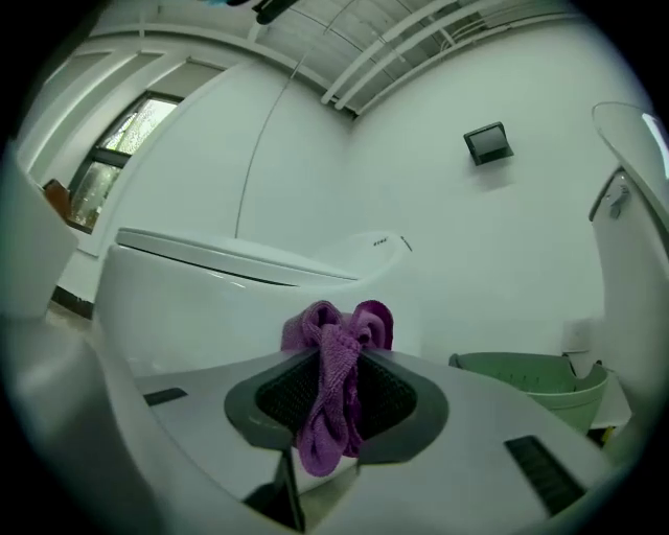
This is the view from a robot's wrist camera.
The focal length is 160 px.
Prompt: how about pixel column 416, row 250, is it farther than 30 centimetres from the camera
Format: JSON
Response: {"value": true}

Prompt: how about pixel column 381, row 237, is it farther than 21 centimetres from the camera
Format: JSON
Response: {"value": true}

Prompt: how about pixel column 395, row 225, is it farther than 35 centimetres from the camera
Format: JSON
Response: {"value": true}

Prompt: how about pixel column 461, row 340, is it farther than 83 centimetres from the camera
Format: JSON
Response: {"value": false}

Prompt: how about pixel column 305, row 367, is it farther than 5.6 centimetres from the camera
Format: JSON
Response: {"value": true}

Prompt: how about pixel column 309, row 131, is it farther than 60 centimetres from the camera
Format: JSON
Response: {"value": true}

